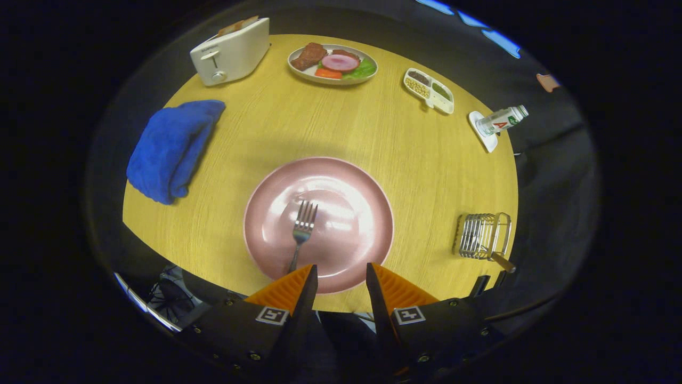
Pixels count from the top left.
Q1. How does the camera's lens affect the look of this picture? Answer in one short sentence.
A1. The wide fisheye lens bends the table's edges and leaves the corners of the picture black.

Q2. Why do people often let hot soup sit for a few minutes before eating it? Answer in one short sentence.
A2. They let it cool so that it doesn't burn their mouth.

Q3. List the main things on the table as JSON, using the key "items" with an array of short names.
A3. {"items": ["white toaster", "blue cloth", "oval dish of food", "small divided dish", "small bottle", "white coaster", "pink plate", "fork", "wire holder"]}

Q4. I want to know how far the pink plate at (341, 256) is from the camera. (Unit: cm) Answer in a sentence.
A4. The depth is 24.7cm.

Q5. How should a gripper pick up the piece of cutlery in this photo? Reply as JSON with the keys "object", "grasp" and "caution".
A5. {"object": "fork", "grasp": "pinch the handle from its two sides", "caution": "avoid pressing hard against the surface underneath it"}

